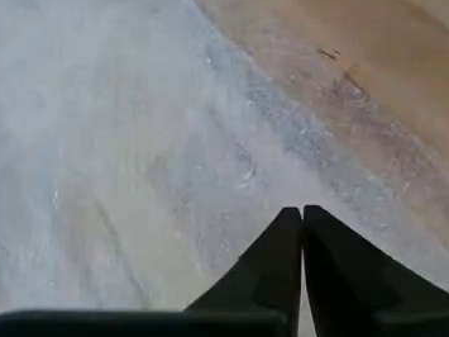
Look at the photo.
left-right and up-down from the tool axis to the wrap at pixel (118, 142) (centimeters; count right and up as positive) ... [-13, -5]
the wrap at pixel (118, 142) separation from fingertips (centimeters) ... 27
